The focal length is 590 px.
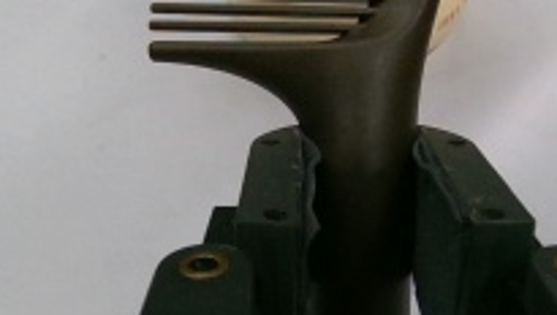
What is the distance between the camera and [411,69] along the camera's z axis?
0.095 metres

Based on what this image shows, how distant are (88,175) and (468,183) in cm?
16.7

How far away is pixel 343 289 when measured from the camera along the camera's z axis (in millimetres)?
95

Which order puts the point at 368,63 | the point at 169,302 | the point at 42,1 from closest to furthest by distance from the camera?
the point at 169,302 < the point at 368,63 < the point at 42,1

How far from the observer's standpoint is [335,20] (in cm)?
9.2

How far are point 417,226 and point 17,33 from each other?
0.764 ft

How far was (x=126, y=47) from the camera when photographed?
261mm

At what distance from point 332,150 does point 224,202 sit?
117 mm

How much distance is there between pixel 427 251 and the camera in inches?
3.59

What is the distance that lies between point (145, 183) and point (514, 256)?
0.162m

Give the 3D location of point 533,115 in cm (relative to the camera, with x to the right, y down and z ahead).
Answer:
(9.9, -1.6, 22.2)

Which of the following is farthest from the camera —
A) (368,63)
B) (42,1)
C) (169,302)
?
(42,1)

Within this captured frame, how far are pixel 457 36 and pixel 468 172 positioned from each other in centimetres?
17.9

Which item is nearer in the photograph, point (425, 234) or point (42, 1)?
point (425, 234)

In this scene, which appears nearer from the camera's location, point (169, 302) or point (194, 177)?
point (169, 302)

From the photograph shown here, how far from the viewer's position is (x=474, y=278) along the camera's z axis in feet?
0.247

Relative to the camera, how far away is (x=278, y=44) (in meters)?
0.089

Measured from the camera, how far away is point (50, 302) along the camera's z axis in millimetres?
190

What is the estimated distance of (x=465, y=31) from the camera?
25.3 centimetres

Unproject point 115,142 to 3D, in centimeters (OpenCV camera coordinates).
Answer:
(-6.1, -0.6, 22.9)

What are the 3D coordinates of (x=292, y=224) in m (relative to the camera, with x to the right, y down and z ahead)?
(0.002, 0.008, 0.075)

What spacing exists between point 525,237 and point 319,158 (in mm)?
35
